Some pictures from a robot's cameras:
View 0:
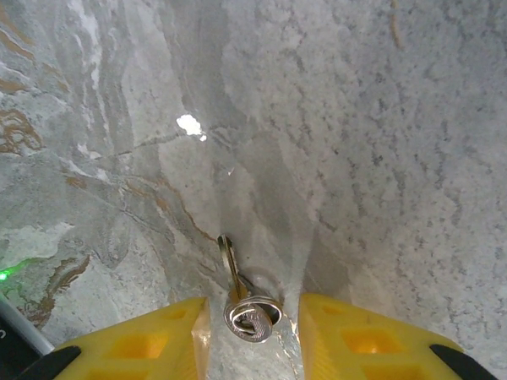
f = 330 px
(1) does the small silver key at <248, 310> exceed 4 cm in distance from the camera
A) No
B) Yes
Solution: B)
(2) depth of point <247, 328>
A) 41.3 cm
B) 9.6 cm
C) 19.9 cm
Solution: B)
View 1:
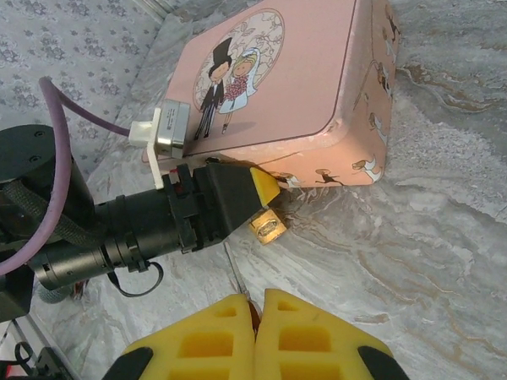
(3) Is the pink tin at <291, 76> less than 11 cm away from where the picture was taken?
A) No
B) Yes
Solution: A)
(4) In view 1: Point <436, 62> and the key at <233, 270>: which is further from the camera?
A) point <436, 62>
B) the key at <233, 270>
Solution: B)
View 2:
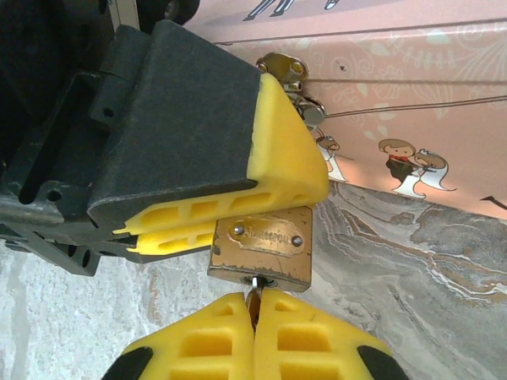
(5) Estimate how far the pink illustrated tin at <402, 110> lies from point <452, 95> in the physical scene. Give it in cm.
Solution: 1.5 cm
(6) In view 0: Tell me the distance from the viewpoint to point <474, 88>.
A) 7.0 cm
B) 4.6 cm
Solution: A)
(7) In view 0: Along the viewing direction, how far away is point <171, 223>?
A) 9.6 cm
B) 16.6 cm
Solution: A)
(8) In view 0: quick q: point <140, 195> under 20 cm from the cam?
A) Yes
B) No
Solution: A)
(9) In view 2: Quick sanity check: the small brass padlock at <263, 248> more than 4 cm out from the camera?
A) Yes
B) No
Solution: A)
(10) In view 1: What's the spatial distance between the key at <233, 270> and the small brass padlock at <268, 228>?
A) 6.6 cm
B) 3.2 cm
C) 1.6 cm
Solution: A)
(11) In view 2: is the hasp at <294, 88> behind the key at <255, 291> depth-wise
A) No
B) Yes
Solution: B)
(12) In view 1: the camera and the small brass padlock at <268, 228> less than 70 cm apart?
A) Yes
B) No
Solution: A)
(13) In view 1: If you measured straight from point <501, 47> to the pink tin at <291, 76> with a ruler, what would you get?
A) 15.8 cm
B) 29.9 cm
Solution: A)
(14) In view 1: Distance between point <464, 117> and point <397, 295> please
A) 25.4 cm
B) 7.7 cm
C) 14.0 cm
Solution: C)
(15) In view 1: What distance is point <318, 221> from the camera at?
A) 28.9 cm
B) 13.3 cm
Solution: A)
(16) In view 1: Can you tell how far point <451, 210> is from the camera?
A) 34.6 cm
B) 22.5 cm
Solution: B)
